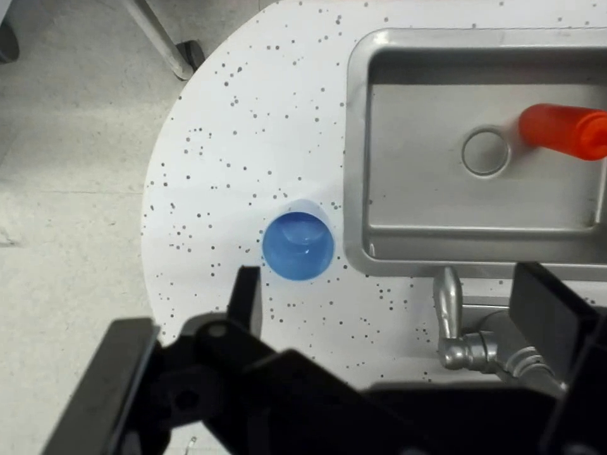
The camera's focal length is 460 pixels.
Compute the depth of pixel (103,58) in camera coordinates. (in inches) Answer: 35.1
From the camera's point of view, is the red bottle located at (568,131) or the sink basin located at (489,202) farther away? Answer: sink basin
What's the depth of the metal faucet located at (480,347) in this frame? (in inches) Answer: 12.4
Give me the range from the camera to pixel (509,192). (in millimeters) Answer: 405
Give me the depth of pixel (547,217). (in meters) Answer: 0.405
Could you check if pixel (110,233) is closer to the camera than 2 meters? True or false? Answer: true
